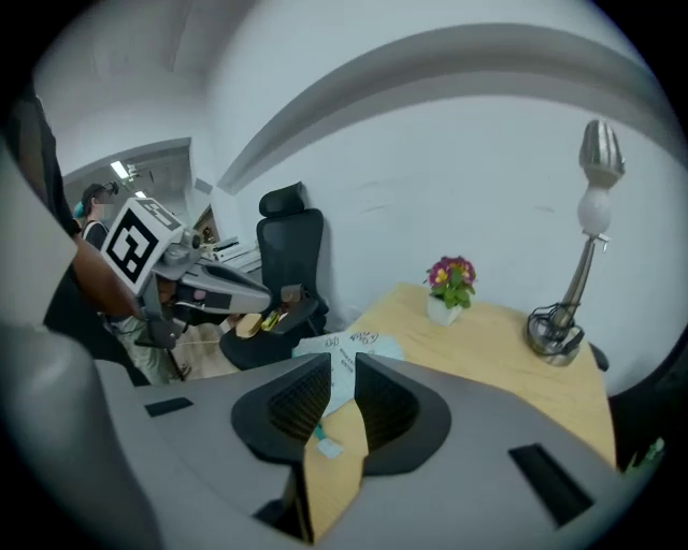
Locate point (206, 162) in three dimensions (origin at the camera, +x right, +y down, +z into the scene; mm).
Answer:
(-1449, -1186, 1222)

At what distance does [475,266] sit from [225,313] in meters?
0.69

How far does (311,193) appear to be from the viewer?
32.62 inches

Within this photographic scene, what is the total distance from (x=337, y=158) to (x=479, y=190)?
23.18 inches

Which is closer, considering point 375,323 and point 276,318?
point 375,323

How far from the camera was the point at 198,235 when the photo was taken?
6.33 inches

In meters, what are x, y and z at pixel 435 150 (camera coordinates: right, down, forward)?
(0.308, -0.405, 0.416)

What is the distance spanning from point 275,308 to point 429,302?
2.986 ft

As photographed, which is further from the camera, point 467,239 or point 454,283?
point 467,239

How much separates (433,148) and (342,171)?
15.44 inches

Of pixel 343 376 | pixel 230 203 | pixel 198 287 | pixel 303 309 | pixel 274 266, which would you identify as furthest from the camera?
pixel 230 203

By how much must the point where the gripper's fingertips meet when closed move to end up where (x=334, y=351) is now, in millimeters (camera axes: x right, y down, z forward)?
(-6, 78, 148)

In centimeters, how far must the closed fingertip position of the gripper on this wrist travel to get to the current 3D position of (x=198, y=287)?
14.1

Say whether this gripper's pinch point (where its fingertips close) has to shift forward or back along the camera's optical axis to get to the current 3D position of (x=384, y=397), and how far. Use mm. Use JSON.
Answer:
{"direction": "back", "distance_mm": 34}

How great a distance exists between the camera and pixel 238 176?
4.230 ft

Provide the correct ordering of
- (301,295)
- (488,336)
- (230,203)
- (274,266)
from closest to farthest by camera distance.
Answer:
(488,336)
(301,295)
(274,266)
(230,203)

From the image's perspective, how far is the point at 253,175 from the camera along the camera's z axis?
44.08 inches

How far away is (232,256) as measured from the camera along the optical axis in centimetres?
113.5

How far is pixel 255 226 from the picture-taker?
141.1 centimetres

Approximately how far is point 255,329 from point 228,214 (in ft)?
5.17

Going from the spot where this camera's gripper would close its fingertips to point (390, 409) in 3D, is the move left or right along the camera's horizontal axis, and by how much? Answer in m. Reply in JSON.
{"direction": "right", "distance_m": 0.032}

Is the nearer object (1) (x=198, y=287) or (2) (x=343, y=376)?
(1) (x=198, y=287)

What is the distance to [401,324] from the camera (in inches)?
14.01

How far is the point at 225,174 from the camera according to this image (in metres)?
1.13

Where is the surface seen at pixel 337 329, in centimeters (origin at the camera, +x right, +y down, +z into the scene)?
(-4.2, 42.8, 120.1)

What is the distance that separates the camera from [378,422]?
2.97 inches

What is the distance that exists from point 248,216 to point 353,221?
1237 mm
